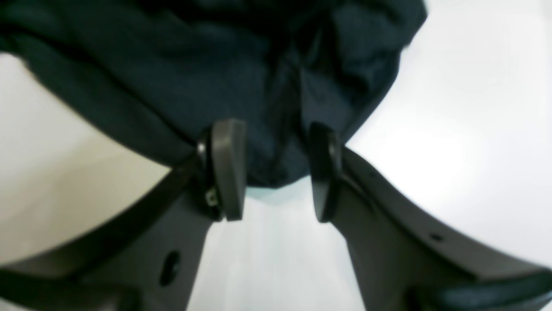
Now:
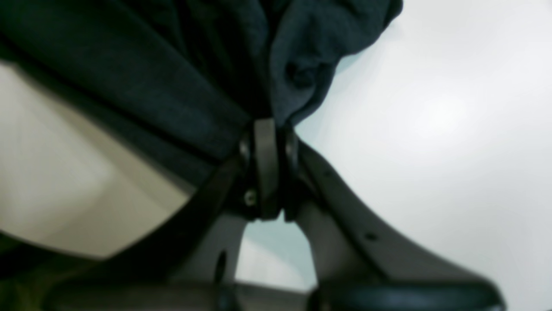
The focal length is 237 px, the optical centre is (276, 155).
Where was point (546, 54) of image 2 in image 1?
[517, 212]
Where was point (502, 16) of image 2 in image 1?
[479, 176]
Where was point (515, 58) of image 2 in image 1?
[489, 215]
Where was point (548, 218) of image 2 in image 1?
out of view
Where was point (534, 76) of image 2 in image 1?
[506, 233]
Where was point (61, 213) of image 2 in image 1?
out of view
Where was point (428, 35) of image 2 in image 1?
[411, 191]
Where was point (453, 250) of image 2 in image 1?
out of view
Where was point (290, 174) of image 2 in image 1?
on the gripper
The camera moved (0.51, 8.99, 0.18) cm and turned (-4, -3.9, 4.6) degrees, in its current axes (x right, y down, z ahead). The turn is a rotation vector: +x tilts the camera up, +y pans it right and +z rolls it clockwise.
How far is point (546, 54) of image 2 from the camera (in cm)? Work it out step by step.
Match in image 1: (517, 212)
Lens distortion: too large to triangulate
Estimated depth: about 16.8 cm
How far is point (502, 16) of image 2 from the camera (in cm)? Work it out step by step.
Match in image 1: (479, 176)
Lens distortion: small
With the camera's turn undone = (479, 176) rotated by (4, 3.9, -4.6) degrees = (509, 142)
Parallax in y = 142 - 16 = 126 px
Pixels from centre = 142 - 155 = -13 px
Depth = (focal length * move down - pixels from centre * move ahead) / parallax = (237 * 8.99 - (-13) * 0.18) / 126 = (2130.63 - (-2.34)) / 126 = 2132.97 / 126 = 16.9 cm
